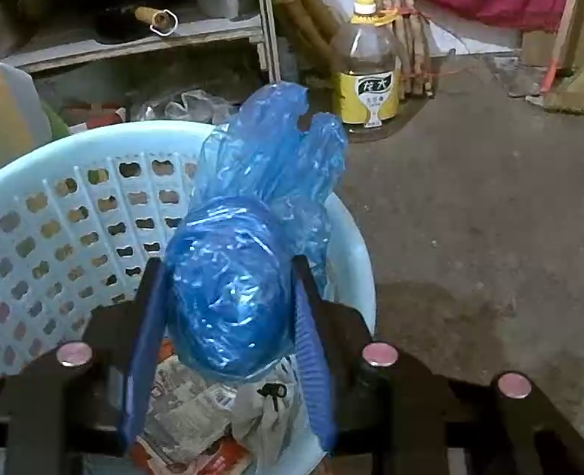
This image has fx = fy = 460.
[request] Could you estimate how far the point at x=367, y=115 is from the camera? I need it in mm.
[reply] Roughly 999 mm.
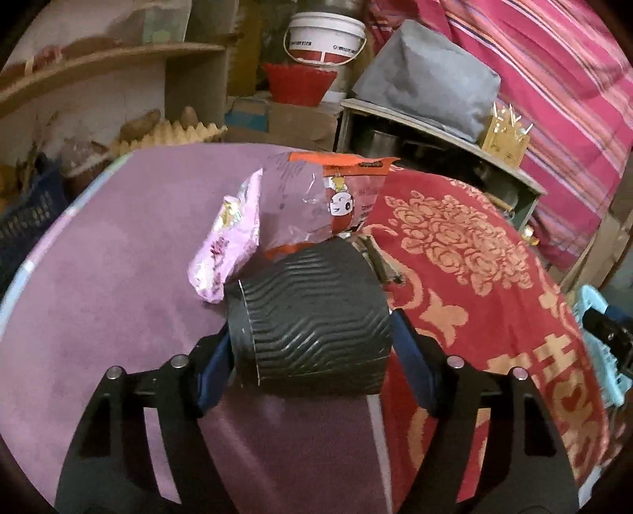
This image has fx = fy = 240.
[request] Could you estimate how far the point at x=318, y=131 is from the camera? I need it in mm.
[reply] Roughly 583 mm.
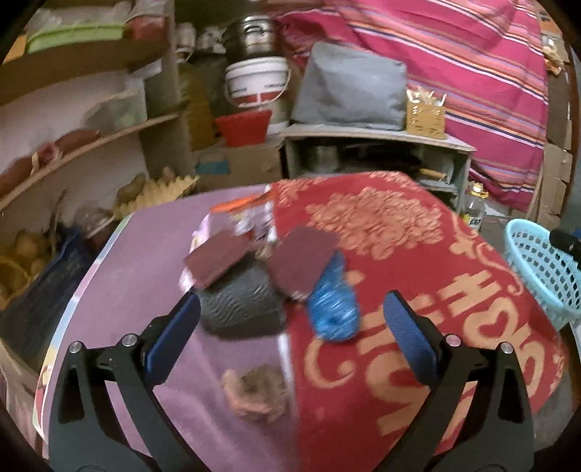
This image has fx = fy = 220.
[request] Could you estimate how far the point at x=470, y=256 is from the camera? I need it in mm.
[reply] Roughly 244 mm.
